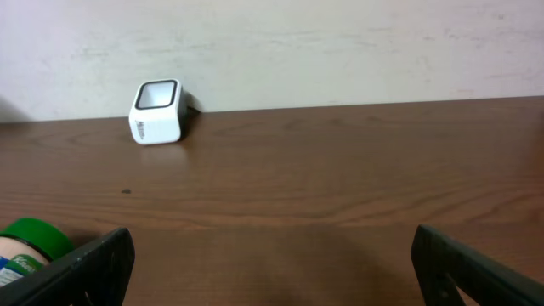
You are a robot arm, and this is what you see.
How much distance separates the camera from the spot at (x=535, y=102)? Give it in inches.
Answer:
21.2 in
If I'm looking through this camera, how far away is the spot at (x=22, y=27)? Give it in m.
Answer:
0.550 m
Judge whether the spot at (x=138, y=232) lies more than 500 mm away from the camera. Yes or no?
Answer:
no
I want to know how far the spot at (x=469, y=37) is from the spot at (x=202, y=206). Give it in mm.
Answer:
573 mm
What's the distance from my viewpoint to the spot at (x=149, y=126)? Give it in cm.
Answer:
49.0 cm
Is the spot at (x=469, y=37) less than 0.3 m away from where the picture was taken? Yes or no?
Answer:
no
